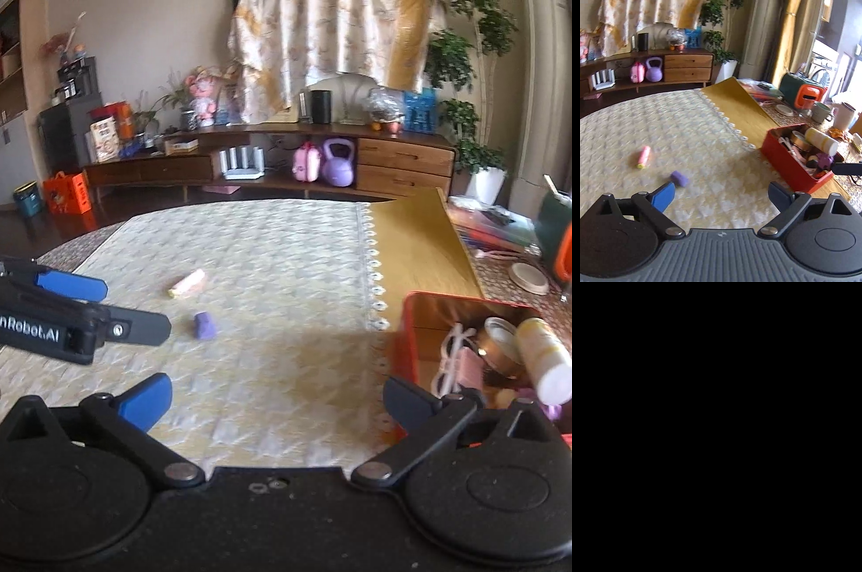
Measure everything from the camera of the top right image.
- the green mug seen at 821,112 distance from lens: 60.8 cm
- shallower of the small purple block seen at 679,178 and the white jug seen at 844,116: The small purple block
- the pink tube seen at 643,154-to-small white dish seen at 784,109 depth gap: 32.0 cm
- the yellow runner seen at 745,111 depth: 59.4 cm
